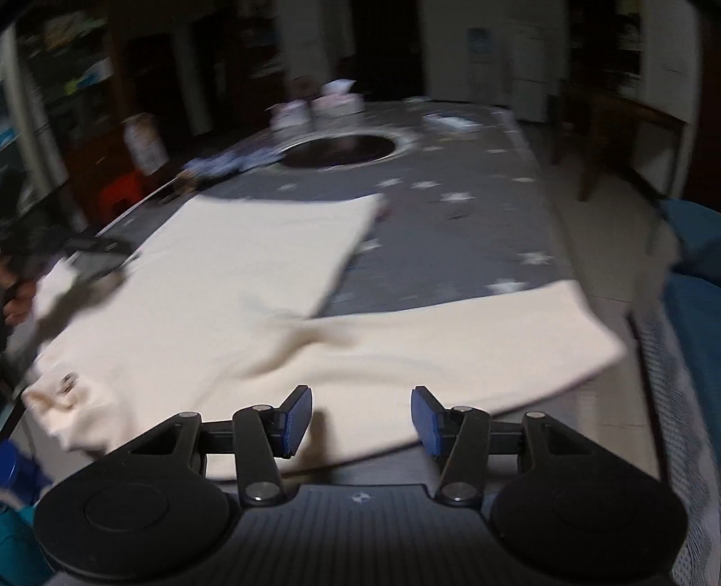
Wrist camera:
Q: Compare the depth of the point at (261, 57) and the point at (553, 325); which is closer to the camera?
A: point at (553, 325)
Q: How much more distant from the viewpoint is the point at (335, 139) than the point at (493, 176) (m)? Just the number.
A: 0.234
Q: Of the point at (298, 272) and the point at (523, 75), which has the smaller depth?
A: point at (298, 272)
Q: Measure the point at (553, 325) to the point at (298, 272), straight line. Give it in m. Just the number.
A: 0.199
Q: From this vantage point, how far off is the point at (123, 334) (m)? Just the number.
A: 0.240
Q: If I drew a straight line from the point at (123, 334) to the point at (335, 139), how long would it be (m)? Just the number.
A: 0.582
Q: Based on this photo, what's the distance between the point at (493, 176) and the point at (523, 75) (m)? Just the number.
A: 4.288
